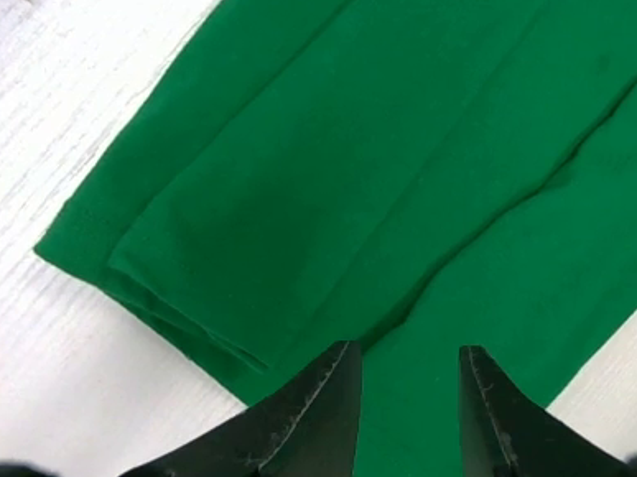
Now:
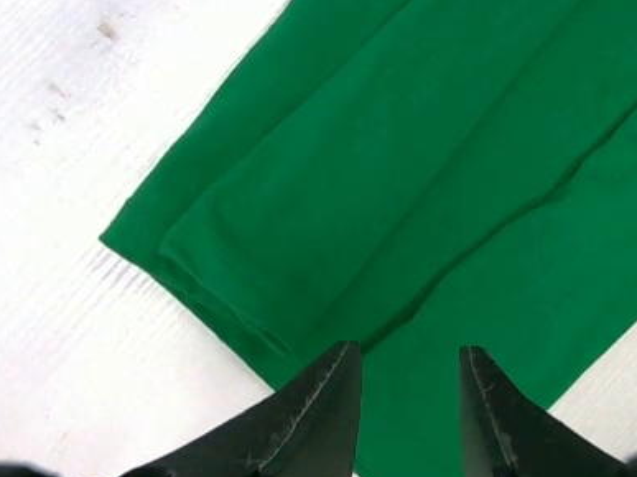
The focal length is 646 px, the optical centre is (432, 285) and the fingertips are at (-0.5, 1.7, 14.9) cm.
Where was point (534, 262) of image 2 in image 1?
[532, 253]
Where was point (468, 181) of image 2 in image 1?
[461, 167]
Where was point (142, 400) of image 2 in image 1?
[97, 430]
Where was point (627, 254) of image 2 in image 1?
[628, 240]
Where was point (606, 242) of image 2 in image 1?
[606, 229]
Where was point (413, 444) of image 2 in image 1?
[407, 455]
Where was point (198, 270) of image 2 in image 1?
[158, 285]
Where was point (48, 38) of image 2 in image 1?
out of view
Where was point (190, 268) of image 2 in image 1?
[148, 283]
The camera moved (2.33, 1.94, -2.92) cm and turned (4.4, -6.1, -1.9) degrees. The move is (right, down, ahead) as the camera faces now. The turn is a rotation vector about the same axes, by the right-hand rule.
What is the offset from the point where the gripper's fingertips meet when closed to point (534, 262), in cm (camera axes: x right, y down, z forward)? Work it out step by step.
Same point in image 1: (532, 253)
Lens distortion: small
With the camera's turn undone = (532, 253) rotated by (-4.4, 6.1, 1.9) degrees = (604, 307)
Parallax in x = 604 − 534 = 70 px
Pixels from centre = 604 − 432 = 172 px
Depth = (focal length × move right − pixels from centre × move ahead) / parallax = (646 × 2.33 − 172 × (-2.92)) / 70 = (1505.18 − (-502.24)) / 70 = 2007.42 / 70 = 28.7 cm
Right of the camera = (x − centre x) × depth / focal length = (534 − 432) × 28.7 / 646 = 4.5 cm
Down from the camera = (y − centre y) × depth / focal length = (262 − 285) × 28.7 / 646 = -1.0 cm
Offset = (right, down, depth) − fingertips = (4.5, -1.0, 28.7) − (-0.5, 1.7, 14.9) = (5.0, -2.7, 13.8) cm
Between the fingers? no
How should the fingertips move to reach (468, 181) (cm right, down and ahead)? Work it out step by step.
Same point in image 1: (461, 167)
Lens distortion: small
With the camera's turn undone = (461, 167) rotated by (-4.4, 6.1, 1.9) degrees = (533, 219)
Parallax in x = 533 − 468 = 65 px
Pixels from centre = 533 − 432 = 101 px
Depth = (focal length × move right − pixels from centre × move ahead) / parallax = (646 × 2.33 − 101 × (-2.92)) / 65 = (1505.18 − (-294.92)) / 65 = 1800.1 / 65 = 27.7 cm
Right of the camera = (x − centre x) × depth / focal length = (468 − 432) × 27.7 / 646 = 1.5 cm
Down from the camera = (y − centre y) × depth / focal length = (181 − 285) × 27.7 / 646 = -4.5 cm
Offset = (right, down, depth) − fingertips = (1.5, -4.5, 27.7) − (-0.5, 1.7, 14.9) = (2.0, -6.2, 12.8) cm
Between the fingers? no
